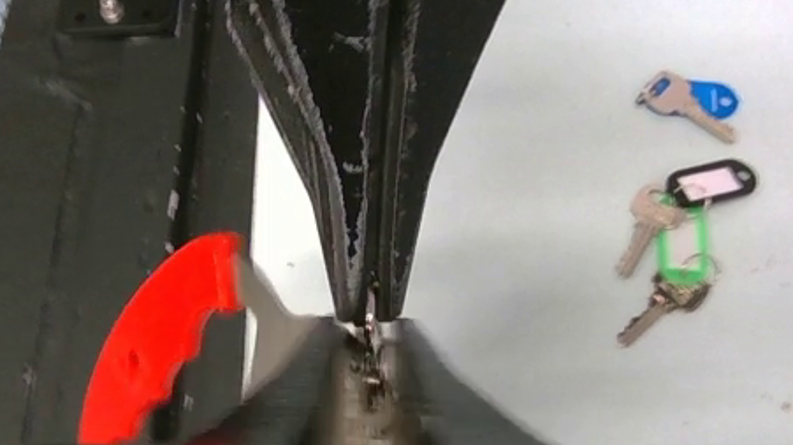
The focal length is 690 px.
<question>After mirroring the image top-to-bottom, is the green tag located at column 683, row 245 on the left or right side?</question>
<answer>right</answer>
<question>To set a cup down as far from the green tag located at column 683, row 245 as possible, which side of the image should it go on, left or right?</question>
<answer>left</answer>
